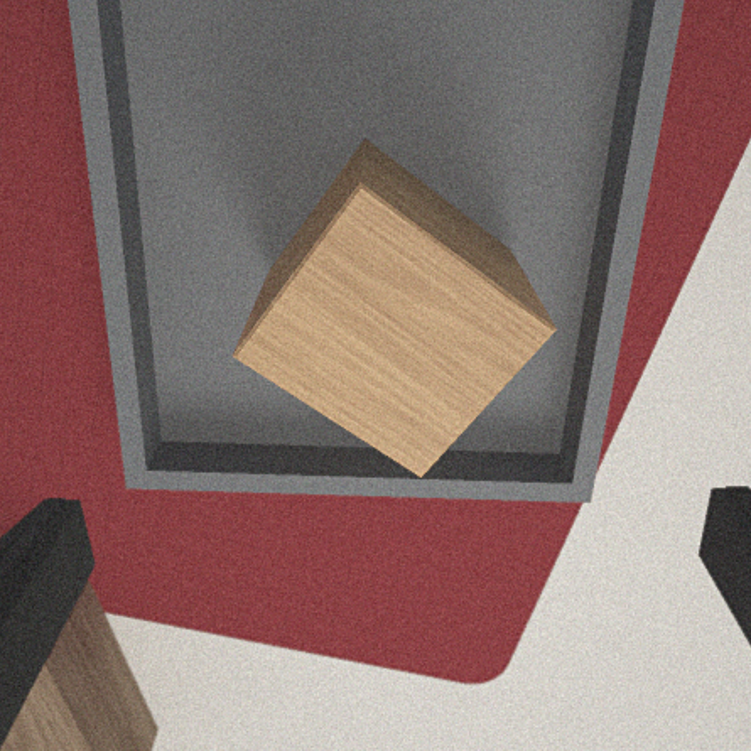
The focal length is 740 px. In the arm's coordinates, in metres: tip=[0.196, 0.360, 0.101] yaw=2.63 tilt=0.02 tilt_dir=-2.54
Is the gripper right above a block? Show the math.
Block: pixel (394, 313)
Spot straight below the gripper: (389, 371)
Gap right in the image ≈ 0.002 m
Gap up in the image ≈ 0.015 m
Image right, in the arm's axes = (cos(yaw), sin(yaw)) = (cos(2.63), sin(2.63)) = (-0.872, 0.490)
Image up, in the arm's axes = (-sin(yaw), cos(yaw)) = (-0.490, -0.872)
Move = gap right × image right + gap up × image up = 0.002 × (-0.872, 0.490) + 0.015 × (-0.490, -0.872) = (-0.009, -0.012) m
Goal = tip + move = (0.196, 0.360) + (-0.009, -0.012) = (0.187, 0.348) m
Distance to move = √((-0.009)² + (-0.012)²) = 0.015 m
Lined up (within 0.02 m)? 0.015 < 0.02, so yes
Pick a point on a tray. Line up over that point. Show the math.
Tray: pixel (277, 113)
Spot straight below the gripper: (389, 371)
Gap right in the image ≈ -0.028 m
Gap up in the image ≈ 0.050 m
Image right, in the arm's axes = (cos(yaw), sin(yaw)) = (cos(2.63), sin(2.63)) = (-0.872, 0.490)
Image up, in the arm's axes = (-sin(yaw), cos(yaw)) = (-0.490, -0.872)
Move = gap right × image right + gap up × image up = -0.028 × (-0.872, 0.490) + 0.050 × (-0.490, -0.872) = (0.000, -0.057) m
Goal = tip + move = (0.196, 0.360) + (0.000, -0.057) = (0.196, 0.303) m
Distance to move = √(0.000² + (-0.057)²) = 0.057 m
Lined up before the move (within 0.02 m)? 0.057 ≥ 0.02, so no
